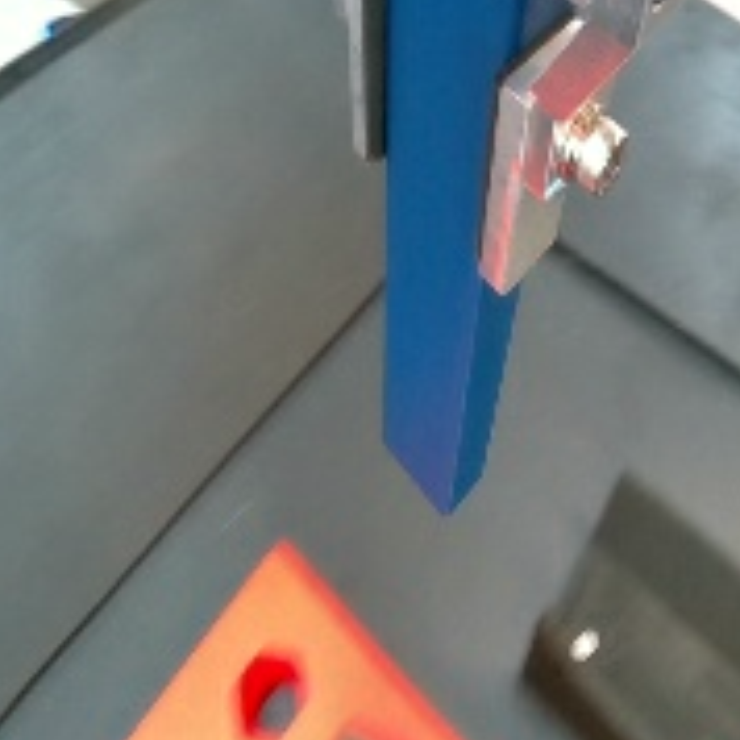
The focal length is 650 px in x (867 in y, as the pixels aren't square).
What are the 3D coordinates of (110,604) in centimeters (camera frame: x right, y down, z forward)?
(-15.8, 10.7, 41.1)

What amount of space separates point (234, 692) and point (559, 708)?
0.170 m

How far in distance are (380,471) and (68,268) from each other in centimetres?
21.3

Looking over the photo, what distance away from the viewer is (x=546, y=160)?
111mm

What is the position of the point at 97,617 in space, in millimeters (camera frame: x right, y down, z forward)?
(-164, 112, 409)

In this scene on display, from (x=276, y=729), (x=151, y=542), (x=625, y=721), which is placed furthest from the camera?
(x=151, y=542)

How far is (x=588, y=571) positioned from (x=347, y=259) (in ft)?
0.762

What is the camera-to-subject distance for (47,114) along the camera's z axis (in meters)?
0.380

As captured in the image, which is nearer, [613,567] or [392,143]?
[392,143]

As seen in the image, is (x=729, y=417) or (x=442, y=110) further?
(x=729, y=417)

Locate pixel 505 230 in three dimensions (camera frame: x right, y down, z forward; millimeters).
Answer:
(27, -21, 127)

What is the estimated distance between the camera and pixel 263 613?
35.1cm

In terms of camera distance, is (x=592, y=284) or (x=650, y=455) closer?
(x=650, y=455)

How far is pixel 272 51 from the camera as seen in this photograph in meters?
0.445

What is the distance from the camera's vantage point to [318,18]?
461mm

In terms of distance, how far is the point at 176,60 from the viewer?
0.413 meters

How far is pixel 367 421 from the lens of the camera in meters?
0.455

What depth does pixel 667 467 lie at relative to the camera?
42.4cm

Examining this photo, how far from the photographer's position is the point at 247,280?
445 millimetres

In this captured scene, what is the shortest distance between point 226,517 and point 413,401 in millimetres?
258

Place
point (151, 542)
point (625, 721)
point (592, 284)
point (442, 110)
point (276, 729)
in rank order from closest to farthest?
point (442, 110) → point (625, 721) → point (276, 729) → point (151, 542) → point (592, 284)

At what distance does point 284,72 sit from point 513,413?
239 millimetres

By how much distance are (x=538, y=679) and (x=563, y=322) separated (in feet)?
0.678
